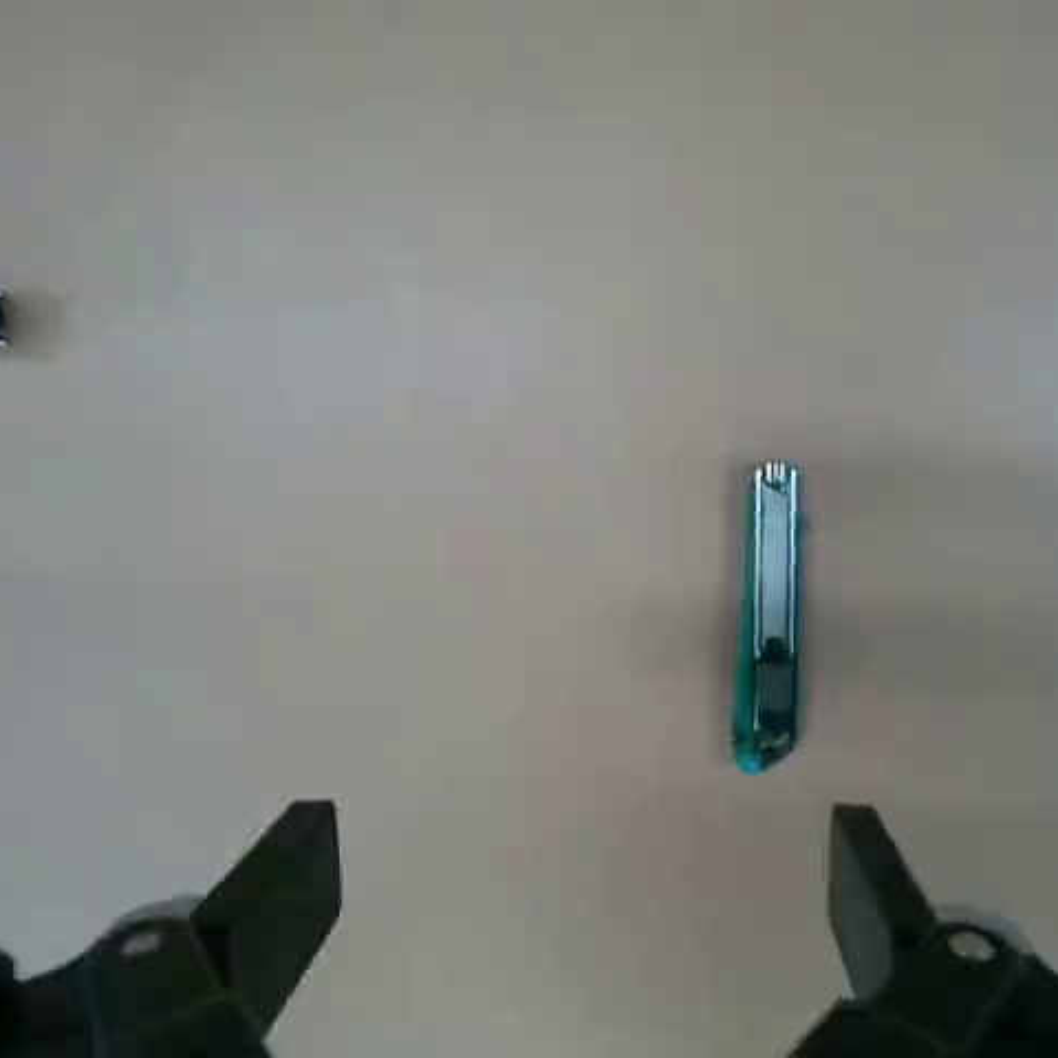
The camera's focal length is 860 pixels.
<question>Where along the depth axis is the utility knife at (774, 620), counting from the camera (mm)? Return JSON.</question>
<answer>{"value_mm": 457}</answer>
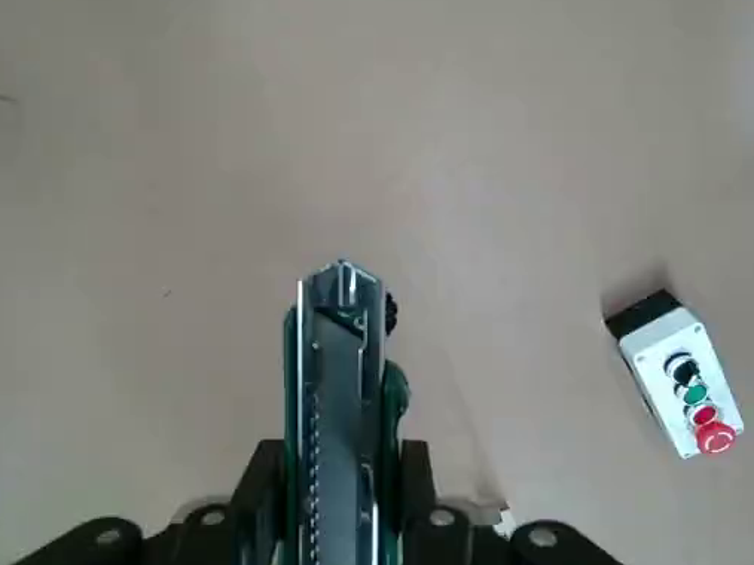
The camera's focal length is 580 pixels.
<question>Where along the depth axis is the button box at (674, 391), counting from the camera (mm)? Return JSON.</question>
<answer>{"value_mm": 564}</answer>
